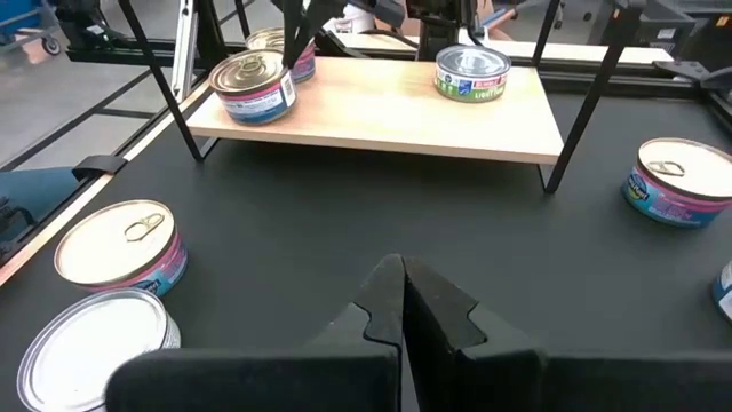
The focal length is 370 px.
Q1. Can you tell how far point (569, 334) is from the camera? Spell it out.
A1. Eleven inches

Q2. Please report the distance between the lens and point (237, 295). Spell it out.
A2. Twelve inches

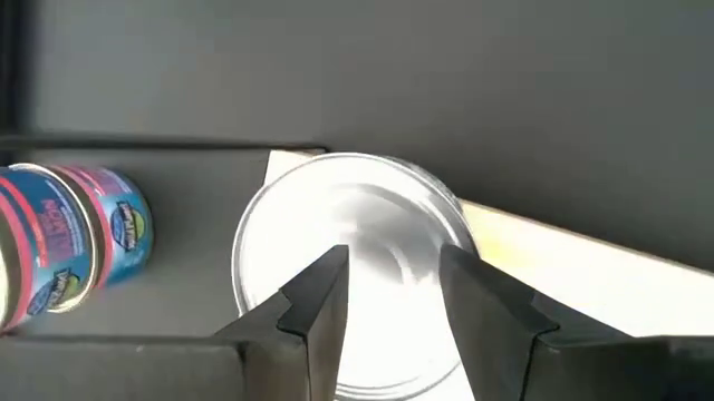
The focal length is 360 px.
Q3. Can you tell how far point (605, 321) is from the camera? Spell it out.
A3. Five inches

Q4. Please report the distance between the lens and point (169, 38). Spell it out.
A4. Eight inches

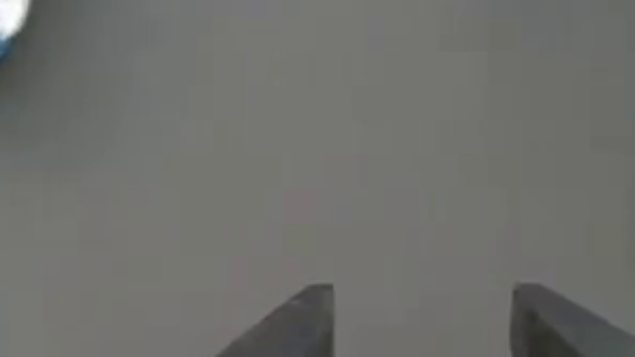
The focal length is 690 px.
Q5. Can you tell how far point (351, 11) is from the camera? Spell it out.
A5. Twelve inches

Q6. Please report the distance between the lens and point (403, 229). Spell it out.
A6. Ten inches

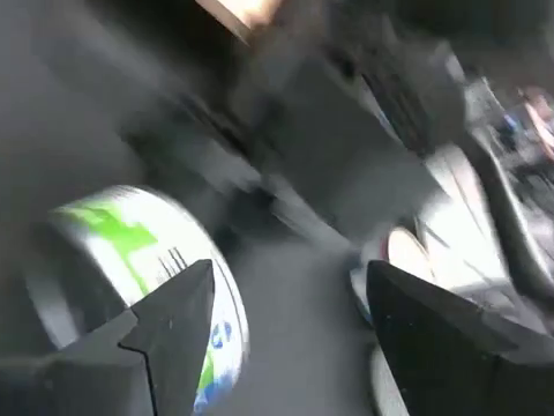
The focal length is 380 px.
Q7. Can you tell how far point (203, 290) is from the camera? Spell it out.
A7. Four inches

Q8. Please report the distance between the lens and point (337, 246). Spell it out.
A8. Thirteen inches

